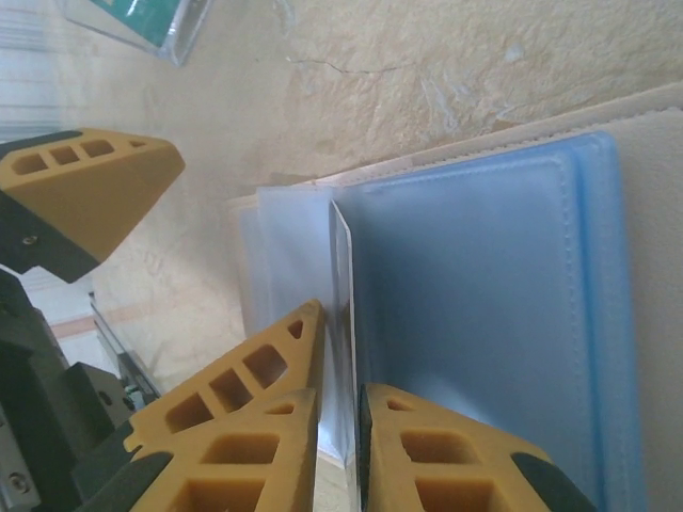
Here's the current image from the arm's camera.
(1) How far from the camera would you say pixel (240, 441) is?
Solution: 0.072 m
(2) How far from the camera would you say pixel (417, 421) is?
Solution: 0.074 m
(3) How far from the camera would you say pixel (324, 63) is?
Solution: 0.124 m
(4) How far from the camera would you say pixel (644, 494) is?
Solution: 0.074 m
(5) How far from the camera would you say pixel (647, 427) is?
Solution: 0.073 m
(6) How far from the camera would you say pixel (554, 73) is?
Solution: 0.076 m
